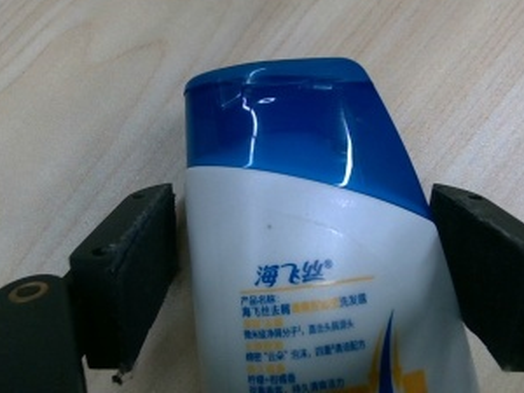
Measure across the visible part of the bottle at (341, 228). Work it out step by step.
Actual size ≈ 4.8 cm
Opposite edges: (188, 242), (430, 221)
Apparent size = sqrt((430 - 188)^2 + (242 - 221)^2) = 243 px
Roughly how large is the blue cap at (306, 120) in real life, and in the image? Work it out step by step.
Actual size ≈ 4.8 cm
Opposite edges: (185, 95), (401, 141)
Apparent size = sqrt((401 - 185)^2 + (141 - 95)^2) = 221 px
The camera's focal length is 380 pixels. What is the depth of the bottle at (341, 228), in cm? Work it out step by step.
Distance from the camera = focal length * actual size / apparent size = 380 * 4.8 / 243 = 7.5 cm
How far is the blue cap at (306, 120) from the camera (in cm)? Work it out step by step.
Distance from the camera = focal length * actual size / apparent size = 380 * 4.8 / 221 = 8.3 cm
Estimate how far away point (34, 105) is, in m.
0.111
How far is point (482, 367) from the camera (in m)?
0.096
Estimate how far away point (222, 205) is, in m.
0.077
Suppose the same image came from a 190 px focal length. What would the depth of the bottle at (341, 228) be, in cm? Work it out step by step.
Distance from the camera = focal length * actual size / apparent size = 190 * 4.8 / 243 = 3.8 cm
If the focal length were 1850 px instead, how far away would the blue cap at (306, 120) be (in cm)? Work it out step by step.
Distance from the camera = focal length * actual size / apparent size = 1850 * 4.8 / 221 = 40.2 cm
